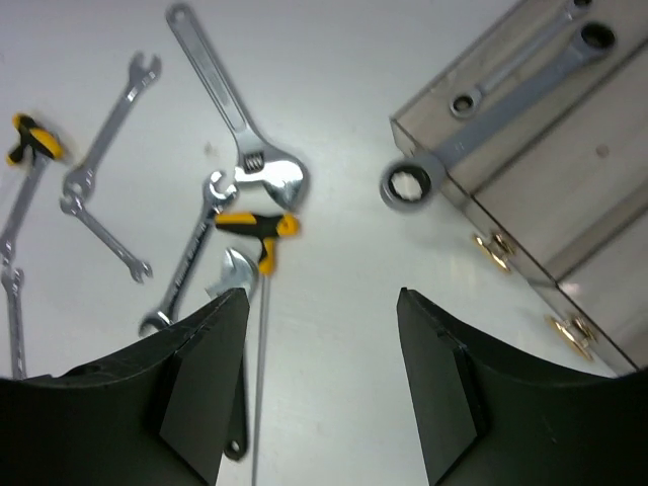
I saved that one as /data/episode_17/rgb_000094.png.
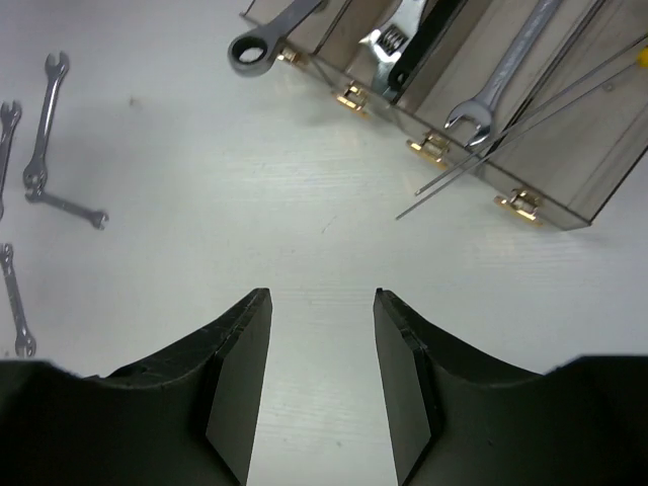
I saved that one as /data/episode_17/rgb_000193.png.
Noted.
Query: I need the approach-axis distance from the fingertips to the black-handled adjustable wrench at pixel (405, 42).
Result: 262mm
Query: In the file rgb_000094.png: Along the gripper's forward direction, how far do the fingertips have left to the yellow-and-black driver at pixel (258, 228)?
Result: 160mm
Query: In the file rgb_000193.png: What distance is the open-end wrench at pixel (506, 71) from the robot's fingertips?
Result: 284mm
